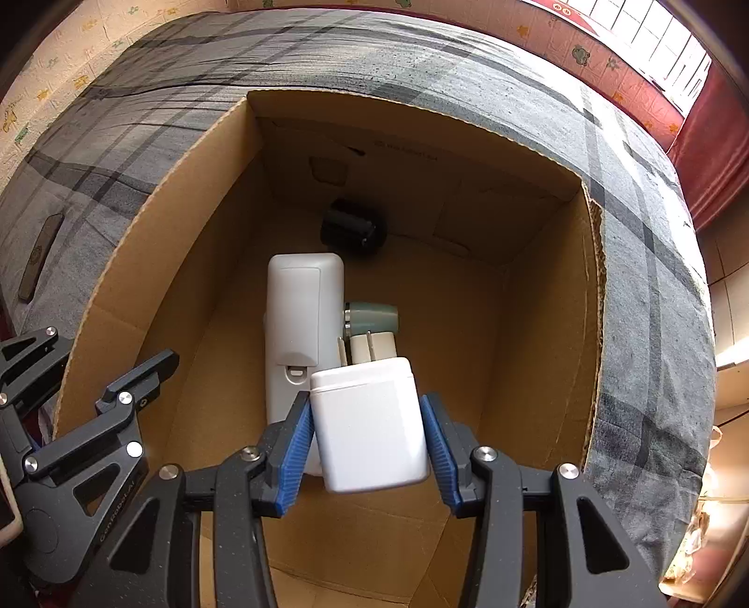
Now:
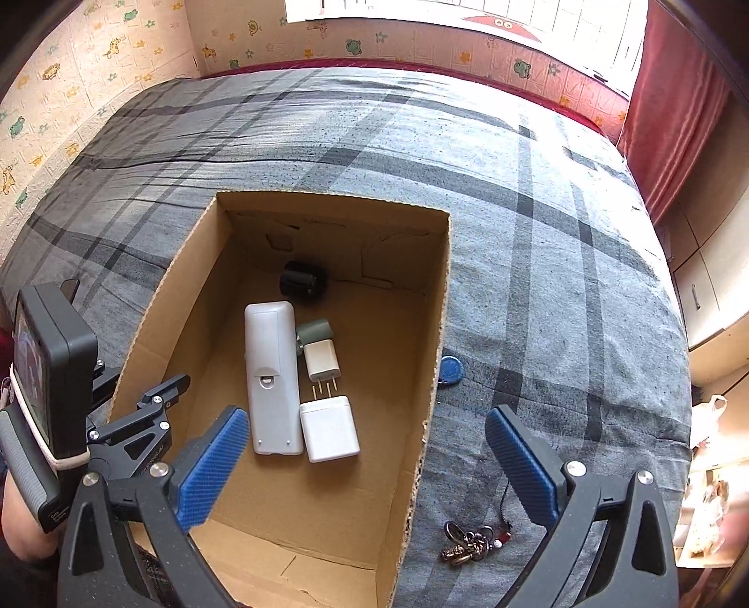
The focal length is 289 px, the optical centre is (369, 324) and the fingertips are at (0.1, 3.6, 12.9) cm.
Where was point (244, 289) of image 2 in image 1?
[266, 233]
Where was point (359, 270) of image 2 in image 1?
[433, 225]
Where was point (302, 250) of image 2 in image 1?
[356, 188]
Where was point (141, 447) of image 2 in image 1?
[100, 490]
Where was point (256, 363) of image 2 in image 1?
[282, 344]
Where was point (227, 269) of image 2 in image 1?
[245, 201]
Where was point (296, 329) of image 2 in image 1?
[346, 299]
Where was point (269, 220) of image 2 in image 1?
[321, 137]
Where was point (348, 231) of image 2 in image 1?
[438, 168]
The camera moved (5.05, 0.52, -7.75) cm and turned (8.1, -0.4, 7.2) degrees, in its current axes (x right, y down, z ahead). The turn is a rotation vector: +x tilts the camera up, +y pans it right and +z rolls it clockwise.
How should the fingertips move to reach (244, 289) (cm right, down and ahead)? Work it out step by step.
In image 1: (266, 233)
Lens distortion: too large to triangulate
Estimated depth ≈ 30.3 cm
Right of the camera ≈ -14.1 cm
Down from the camera ≈ -3.9 cm
Offset = (right, down, depth) − fingertips = (-14.1, -3.9, 30.3) − (0.1, 3.6, 12.9) = (-14.2, -7.5, 17.4) cm
Would closing now pinch that exact spot? no
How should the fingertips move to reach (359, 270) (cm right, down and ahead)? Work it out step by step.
In image 1: (433, 225)
Lens distortion: small
Corrected for the turn = (433, 225) rotated by (-8.1, 0.4, -7.2) degrees = (423, 262)
Disparity in x = 423 − 359 = 64 px
Pixels from centre = 423 − 369 = 54 px
Depth = (focal length × move right − pixels from centre × move ahead) ÷ disparity = (289 × 5.05 − 54 × (-7.75)) ÷ 64 = (1459.45 − (-418.5)) ÷ 64 = 1877.95 ÷ 64 = 29.3 cm
Right of the camera = (x − centre x) × depth ÷ focal length = (359 − 369) × 29.3 ÷ 289 = -1.0 cm
Down from the camera = (y − centre y) × depth ÷ focal length = (270 − 324) × 29.3 ÷ 289 = -5.5 cm
Offset = (right, down, depth) − fingertips = (-1.0, -5.5, 29.3) − (0.1, 3.6, 12.9) = (-1.1, -9.1, 16.4) cm
Would closing now pinch that exact spot? no
